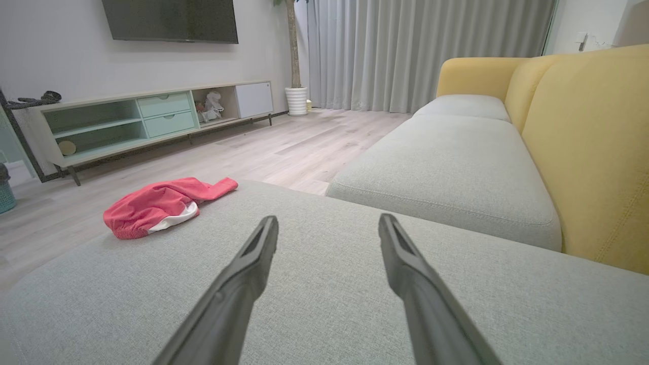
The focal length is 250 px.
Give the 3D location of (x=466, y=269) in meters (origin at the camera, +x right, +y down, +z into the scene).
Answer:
(0.183, 0.087, 0.318)

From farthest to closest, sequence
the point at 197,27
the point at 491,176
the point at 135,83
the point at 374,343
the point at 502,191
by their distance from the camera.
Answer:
the point at 197,27 > the point at 135,83 > the point at 491,176 > the point at 502,191 > the point at 374,343

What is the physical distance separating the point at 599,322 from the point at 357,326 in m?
0.26

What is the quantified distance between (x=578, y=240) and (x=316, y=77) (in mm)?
4200

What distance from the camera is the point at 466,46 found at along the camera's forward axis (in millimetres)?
2961

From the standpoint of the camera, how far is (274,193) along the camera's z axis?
56.6 cm

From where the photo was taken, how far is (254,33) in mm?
2900

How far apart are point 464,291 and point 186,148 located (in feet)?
8.23

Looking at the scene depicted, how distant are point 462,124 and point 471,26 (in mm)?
2657

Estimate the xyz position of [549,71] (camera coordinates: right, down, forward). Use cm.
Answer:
(97.4, -56.8, 102.8)

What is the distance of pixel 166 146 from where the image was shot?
234.1 cm

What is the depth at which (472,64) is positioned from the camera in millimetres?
2289

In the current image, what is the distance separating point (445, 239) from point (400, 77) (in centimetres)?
364.4

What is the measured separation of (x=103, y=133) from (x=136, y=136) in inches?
8.54

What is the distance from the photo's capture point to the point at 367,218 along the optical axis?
45.1 cm

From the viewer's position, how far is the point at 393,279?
8.6cm

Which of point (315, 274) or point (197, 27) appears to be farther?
point (197, 27)

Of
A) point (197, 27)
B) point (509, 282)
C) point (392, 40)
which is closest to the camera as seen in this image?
point (509, 282)

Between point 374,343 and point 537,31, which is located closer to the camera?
point 374,343

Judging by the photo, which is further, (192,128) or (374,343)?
(192,128)

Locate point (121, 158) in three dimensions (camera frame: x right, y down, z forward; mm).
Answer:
(-1717, -370, 2063)

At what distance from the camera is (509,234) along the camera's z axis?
51.1cm

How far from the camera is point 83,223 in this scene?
3.863 ft
